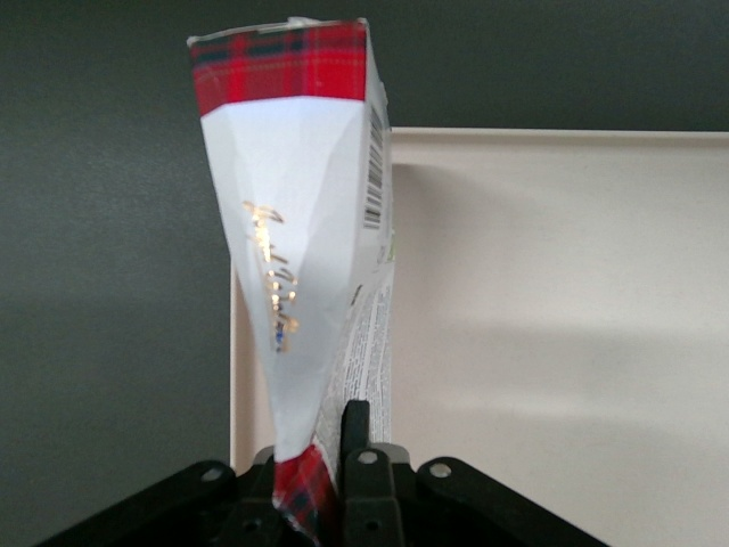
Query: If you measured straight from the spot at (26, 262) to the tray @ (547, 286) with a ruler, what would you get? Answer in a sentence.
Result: It comes to 28.5 cm.
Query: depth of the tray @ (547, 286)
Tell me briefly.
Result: 23.6 cm, roughly.
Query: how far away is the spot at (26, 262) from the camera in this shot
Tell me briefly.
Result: 24.3 cm.
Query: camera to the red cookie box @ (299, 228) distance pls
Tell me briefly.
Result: 9.4 cm.
